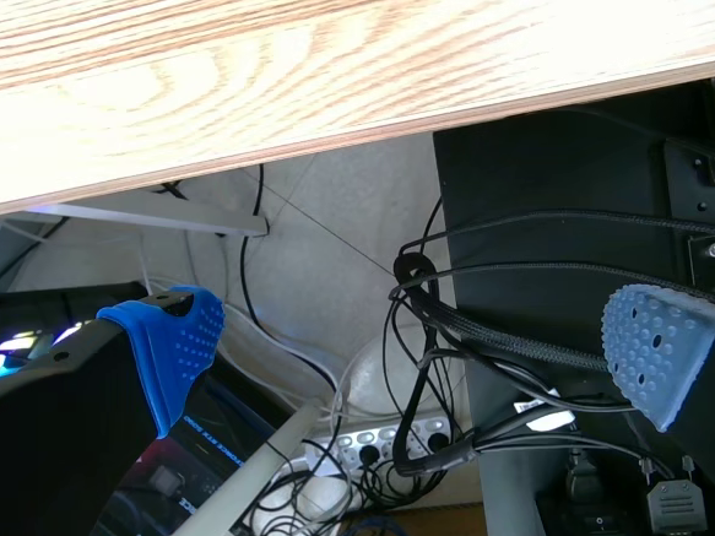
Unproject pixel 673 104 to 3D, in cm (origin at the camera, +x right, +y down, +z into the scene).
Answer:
(22.0, -11.4, 32.9)

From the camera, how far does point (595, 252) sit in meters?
0.34

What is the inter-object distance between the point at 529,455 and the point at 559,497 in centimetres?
3.6

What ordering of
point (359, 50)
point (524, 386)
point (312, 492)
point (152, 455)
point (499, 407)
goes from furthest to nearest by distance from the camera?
point (312, 492) > point (152, 455) > point (499, 407) > point (524, 386) > point (359, 50)

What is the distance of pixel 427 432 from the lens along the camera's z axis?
32.42 inches

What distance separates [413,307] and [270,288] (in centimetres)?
54.4

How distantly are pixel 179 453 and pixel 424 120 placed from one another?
2.242 ft

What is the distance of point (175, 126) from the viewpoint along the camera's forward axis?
160 millimetres

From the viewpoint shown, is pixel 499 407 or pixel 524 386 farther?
pixel 499 407

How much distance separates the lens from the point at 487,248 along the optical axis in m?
0.36

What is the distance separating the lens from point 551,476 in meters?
0.36

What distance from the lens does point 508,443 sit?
1.144ft

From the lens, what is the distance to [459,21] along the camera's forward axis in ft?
0.47

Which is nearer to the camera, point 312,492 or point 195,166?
point 195,166

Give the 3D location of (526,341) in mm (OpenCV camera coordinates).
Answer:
(120, 52, 334)

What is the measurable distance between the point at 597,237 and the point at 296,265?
0.63 meters

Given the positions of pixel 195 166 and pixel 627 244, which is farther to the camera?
pixel 627 244

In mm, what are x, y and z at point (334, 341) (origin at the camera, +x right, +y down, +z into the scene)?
(-43, 137, 896)

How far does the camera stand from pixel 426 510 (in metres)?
0.86

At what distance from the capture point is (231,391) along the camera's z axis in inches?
33.22

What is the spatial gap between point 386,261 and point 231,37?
2.372 ft

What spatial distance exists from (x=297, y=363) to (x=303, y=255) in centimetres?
20.5

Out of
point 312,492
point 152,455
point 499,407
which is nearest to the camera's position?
point 499,407
